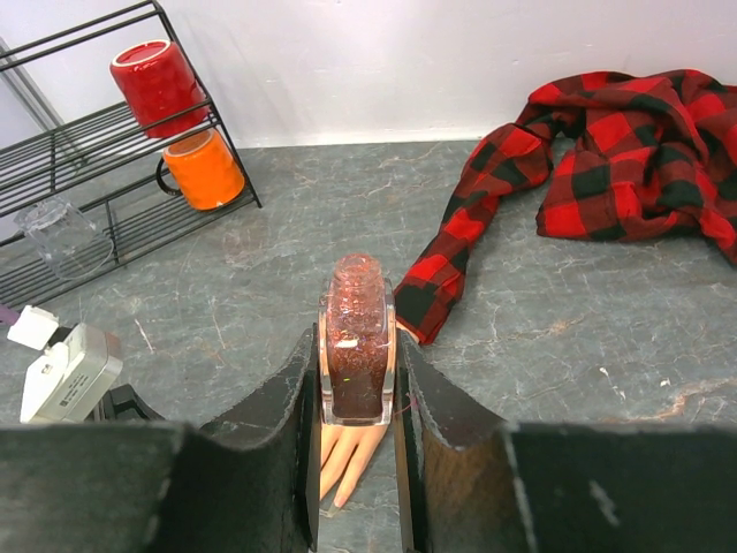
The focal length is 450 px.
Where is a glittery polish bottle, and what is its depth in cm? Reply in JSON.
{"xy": [357, 302], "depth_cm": 11.3}
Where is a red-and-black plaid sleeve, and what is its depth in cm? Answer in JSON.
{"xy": [648, 172], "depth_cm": 48.8}
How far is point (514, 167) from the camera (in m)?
0.539
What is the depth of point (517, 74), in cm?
61.8
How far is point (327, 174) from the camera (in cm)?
67.6
